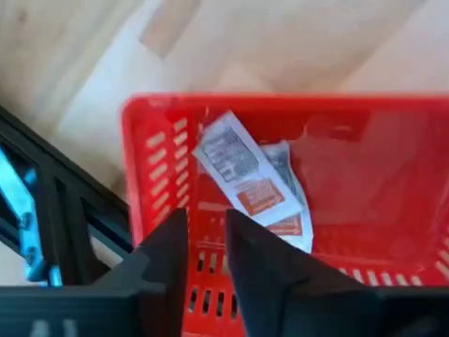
In which lateral direction, left or right, does the red tray at (442, 201) sit relative to the gripper? right
Tell me how far into the scene the red tray at (442, 201) sits, measured from the camera. Answer in mm. No need to be exact. Number only. 146
